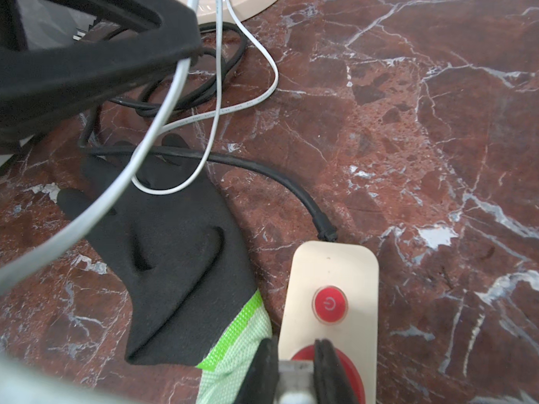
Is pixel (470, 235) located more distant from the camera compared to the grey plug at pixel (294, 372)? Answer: yes
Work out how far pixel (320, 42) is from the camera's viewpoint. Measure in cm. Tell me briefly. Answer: Estimated at 27.5cm.
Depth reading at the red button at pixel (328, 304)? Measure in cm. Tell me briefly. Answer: The red button at pixel (328, 304) sits about 12.7cm away.
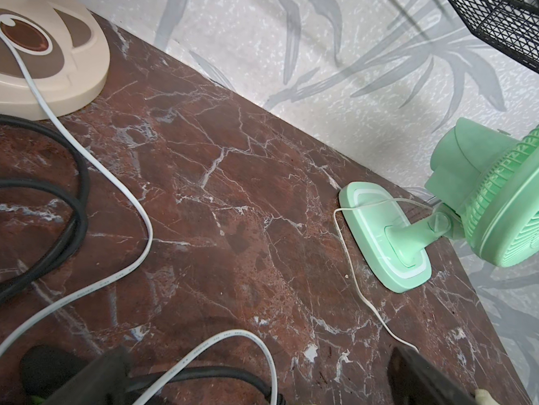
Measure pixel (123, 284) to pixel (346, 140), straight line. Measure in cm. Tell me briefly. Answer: It comes to 53.4cm.
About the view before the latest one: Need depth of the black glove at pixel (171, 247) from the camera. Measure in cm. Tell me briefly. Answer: The depth is 19.5cm.
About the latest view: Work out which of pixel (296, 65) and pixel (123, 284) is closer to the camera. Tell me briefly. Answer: That's pixel (123, 284).
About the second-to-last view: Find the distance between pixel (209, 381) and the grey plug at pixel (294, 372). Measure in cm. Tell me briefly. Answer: Roughly 9.6cm.
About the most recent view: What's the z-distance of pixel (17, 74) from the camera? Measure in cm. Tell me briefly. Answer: 21.4cm.
